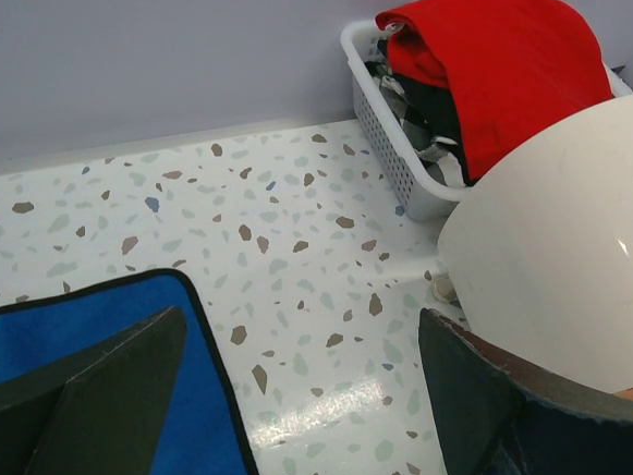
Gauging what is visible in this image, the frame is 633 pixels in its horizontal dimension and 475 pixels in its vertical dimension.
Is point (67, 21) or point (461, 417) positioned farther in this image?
point (67, 21)

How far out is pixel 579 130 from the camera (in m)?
0.270

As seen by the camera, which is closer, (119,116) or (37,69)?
(37,69)

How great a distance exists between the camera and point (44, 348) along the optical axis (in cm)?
35.7

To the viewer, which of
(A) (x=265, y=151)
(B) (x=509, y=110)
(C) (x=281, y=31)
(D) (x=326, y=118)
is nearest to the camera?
(B) (x=509, y=110)

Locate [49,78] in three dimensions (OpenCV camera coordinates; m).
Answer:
(-0.263, -0.156, 0.422)

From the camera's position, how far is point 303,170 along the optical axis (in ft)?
1.676

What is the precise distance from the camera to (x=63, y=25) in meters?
0.387

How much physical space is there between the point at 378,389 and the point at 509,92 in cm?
30.2

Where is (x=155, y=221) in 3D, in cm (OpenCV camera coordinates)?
(-16.7, -1.6, 44.4)

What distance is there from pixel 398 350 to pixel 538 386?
344mm

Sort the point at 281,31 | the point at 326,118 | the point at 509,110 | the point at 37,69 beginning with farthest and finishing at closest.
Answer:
the point at 326,118 > the point at 281,31 > the point at 37,69 > the point at 509,110

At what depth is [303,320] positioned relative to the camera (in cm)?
41.3

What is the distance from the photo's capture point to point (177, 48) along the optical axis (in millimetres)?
443

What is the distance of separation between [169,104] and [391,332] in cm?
35.7

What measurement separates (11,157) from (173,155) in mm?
166

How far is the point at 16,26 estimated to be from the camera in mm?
375

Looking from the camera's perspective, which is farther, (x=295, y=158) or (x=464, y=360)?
(x=295, y=158)

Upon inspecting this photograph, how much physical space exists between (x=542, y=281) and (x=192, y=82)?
0.409 m

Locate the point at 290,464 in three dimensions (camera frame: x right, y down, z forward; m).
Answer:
(-0.022, 0.188, 0.346)

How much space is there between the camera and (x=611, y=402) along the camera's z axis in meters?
0.070

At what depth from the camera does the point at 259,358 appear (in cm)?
38.7

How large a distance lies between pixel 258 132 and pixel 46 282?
284mm
